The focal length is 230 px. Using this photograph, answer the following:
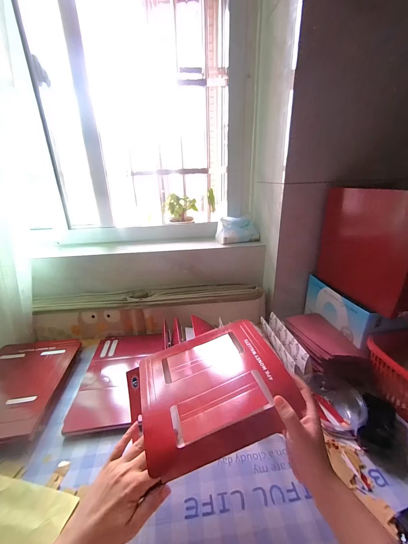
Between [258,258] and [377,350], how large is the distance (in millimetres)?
525

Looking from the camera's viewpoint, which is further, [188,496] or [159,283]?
[159,283]

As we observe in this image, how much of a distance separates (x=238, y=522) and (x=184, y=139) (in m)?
1.15

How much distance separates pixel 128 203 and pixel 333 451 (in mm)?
1077

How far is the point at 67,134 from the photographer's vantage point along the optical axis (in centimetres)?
75.4

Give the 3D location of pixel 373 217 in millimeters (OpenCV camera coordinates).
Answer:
(442, -142, 611)

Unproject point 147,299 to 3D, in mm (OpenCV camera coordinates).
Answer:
(-170, 81, 702)

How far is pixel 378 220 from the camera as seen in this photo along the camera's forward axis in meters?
0.60

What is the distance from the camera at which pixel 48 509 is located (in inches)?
13.02

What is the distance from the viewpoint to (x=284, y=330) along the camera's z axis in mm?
585

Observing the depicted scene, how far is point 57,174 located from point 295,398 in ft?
2.93

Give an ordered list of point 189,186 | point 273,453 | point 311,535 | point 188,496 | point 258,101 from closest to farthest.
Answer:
point 311,535
point 188,496
point 273,453
point 258,101
point 189,186

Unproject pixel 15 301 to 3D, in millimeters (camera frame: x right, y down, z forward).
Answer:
(-500, 78, 619)

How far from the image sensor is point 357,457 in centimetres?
38.4

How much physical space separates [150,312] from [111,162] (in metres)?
0.71

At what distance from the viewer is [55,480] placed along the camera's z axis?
36.5cm

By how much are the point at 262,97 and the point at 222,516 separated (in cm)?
95.3

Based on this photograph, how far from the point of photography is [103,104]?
0.91 meters

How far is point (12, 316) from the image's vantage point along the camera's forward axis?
623 millimetres

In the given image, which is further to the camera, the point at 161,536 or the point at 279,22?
the point at 279,22

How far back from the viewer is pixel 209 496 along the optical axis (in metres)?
0.34

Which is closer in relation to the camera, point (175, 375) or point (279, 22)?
point (175, 375)

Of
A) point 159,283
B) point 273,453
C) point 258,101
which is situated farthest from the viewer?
point 159,283
